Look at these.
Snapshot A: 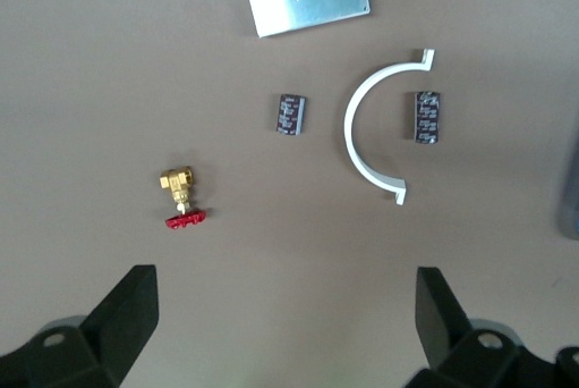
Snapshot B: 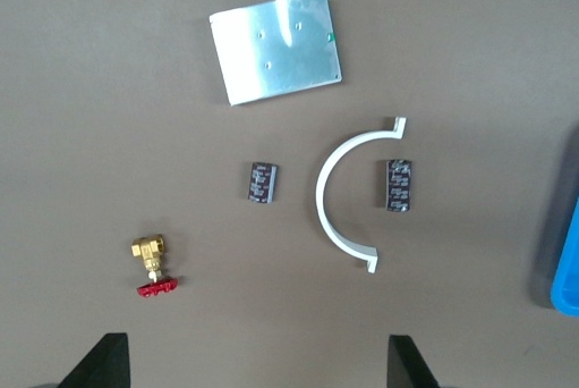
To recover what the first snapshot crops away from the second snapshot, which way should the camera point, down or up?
up
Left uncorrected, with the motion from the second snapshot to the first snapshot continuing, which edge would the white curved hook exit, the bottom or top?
top
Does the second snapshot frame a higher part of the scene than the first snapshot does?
yes
